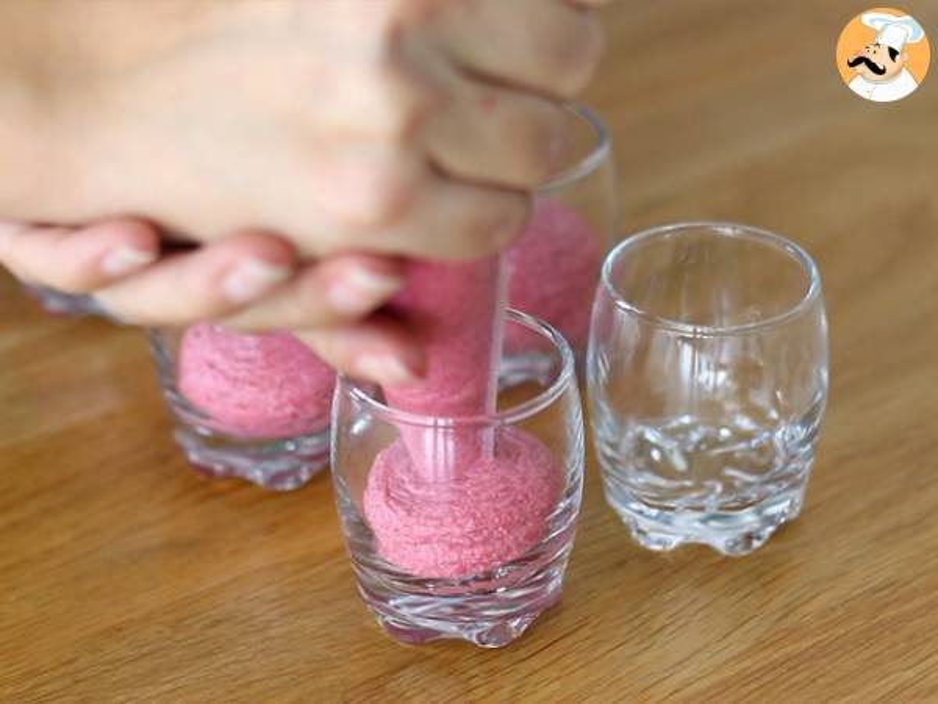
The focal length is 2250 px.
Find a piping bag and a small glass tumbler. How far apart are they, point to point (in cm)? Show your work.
Piping bag: pixel (452, 360), depth ≈ 47.2 cm
Small glass tumbler: pixel (705, 382), depth ≈ 53.9 cm
Offset across the image ≈ 6.0 cm
Depth offset = 53.9 - 47.2 = 6.7 cm
Straight-line distance = √(offset across the image² + depth offset²) = √(6.0² + 6.7²) = 9.0 cm
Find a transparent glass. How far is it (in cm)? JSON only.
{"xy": [463, 502], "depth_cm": 48.9}
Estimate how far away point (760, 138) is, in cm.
69.4
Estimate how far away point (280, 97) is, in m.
0.430
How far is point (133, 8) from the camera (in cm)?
46.2
